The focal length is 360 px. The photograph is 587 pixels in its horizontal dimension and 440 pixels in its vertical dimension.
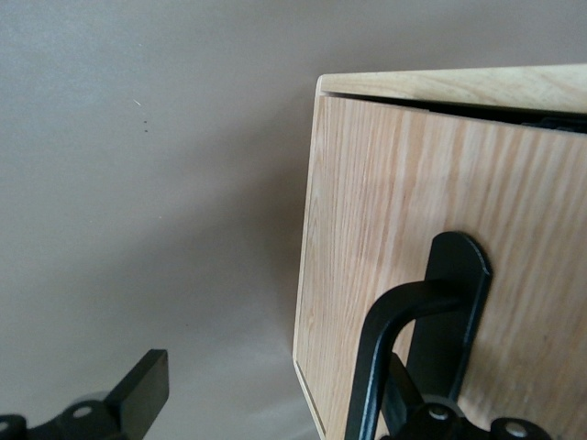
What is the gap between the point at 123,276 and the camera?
0.34m

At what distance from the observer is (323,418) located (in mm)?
342

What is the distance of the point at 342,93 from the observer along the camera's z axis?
0.29 m

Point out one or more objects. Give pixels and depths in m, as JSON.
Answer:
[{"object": "brown table", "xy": [148, 202], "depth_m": 0.326}, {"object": "top drawer", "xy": [384, 237], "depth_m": 0.215}, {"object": "black bar handle", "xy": [396, 305], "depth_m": 0.140}]

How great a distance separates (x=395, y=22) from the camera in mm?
331

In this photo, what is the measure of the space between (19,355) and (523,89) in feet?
1.47

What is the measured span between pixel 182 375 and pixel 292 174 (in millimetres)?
262

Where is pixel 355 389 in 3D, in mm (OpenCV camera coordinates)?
(24, 68, 146)

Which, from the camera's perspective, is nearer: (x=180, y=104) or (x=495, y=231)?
(x=495, y=231)

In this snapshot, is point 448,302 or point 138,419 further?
point 448,302

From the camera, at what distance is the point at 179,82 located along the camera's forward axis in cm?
29.8

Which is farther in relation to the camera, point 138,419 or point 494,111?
point 494,111

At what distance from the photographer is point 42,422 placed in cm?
37.7

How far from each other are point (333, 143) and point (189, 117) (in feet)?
0.42

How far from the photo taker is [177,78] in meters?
0.30

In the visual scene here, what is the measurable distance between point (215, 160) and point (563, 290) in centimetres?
28.3

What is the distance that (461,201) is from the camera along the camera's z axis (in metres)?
0.15

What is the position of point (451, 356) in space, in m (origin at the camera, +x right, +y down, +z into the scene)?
(0.065, 0.054, 0.147)
